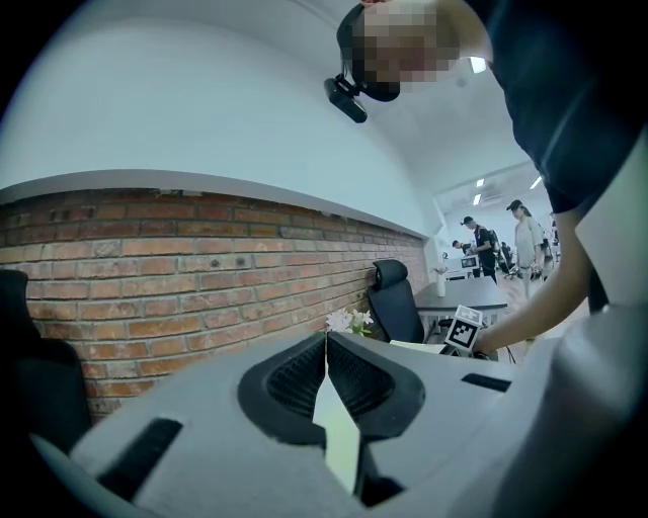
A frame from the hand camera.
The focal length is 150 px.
| the spot at (193, 233) camera range | 401 millimeters |
| the spot at (411, 204) distance to camera | 1722 millimeters |
| the spot at (372, 277) depth | 1010 millimeters |
| camera range to the spot at (384, 205) | 1058 millimeters |
| distance from camera to the spot at (331, 268) | 772 millimeters |
| the spot at (400, 164) distance from viewpoint | 1909 millimeters |
| distance camera to the spot at (306, 325) | 611 millimeters |
